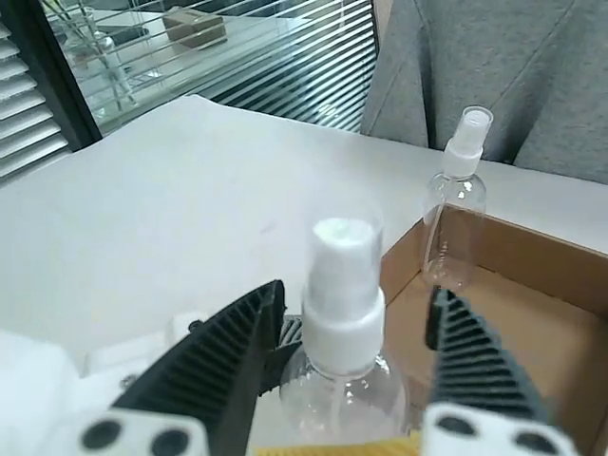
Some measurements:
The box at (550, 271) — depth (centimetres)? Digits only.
31.1
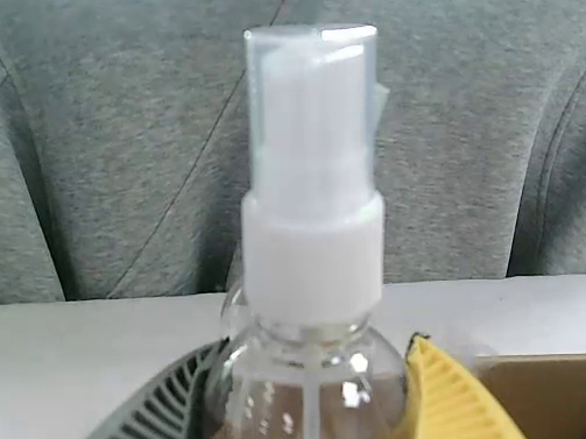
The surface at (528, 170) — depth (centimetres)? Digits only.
35.9
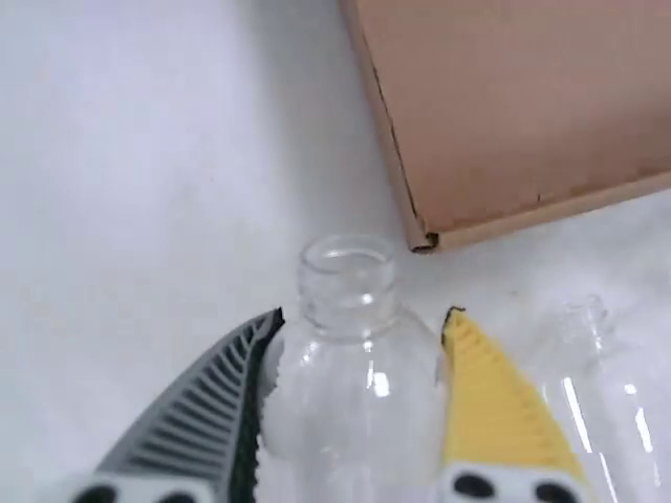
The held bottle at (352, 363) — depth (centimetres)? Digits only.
12.4
